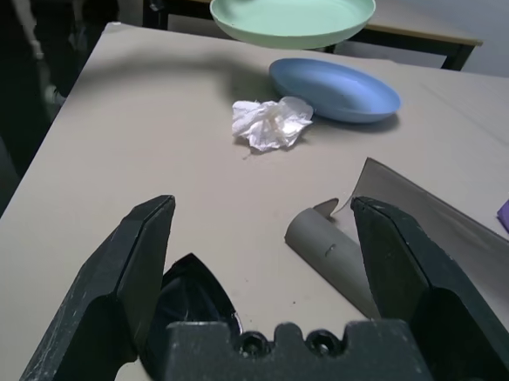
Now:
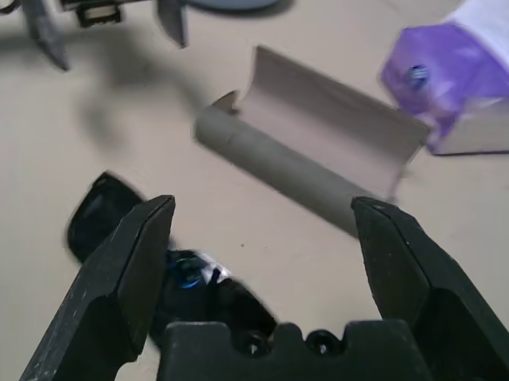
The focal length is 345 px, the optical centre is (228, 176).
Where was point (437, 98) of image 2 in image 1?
out of view
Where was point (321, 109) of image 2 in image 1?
[432, 238]
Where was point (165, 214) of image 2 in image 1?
on the gripper
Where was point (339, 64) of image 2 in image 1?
[449, 193]
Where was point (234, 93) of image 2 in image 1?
[338, 200]
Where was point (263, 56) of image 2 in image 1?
[371, 169]
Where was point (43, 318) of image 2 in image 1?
out of view
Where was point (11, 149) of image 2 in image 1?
[107, 207]
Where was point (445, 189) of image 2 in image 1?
out of view
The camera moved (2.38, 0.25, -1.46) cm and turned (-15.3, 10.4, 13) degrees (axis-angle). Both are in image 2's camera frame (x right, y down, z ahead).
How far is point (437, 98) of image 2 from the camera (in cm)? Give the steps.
Match in image 1: out of view, so can't triangulate
Depth ≈ 29.3 cm
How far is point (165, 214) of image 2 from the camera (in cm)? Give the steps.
Match in image 1: it moves with the camera, so can't triangulate
Depth ≈ 11.2 cm
